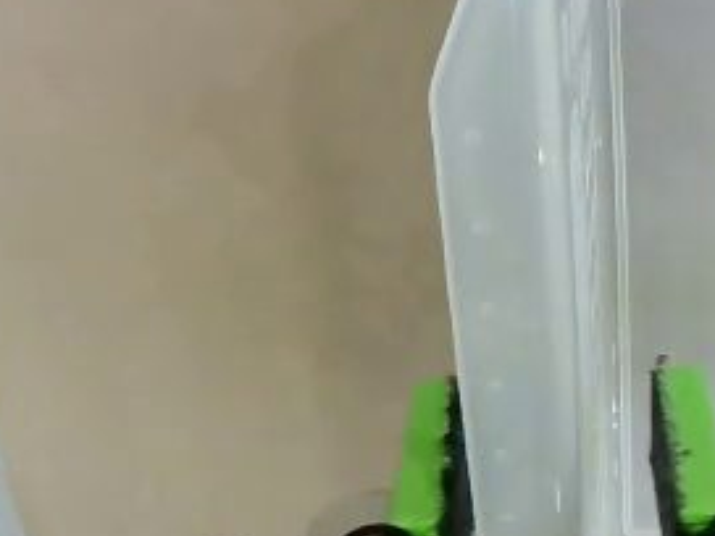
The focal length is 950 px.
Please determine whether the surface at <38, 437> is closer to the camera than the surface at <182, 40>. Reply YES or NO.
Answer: NO
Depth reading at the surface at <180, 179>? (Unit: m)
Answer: 0.185
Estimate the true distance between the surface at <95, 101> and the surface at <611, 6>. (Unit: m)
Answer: 0.100
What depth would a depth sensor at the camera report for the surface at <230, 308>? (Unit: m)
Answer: 0.195
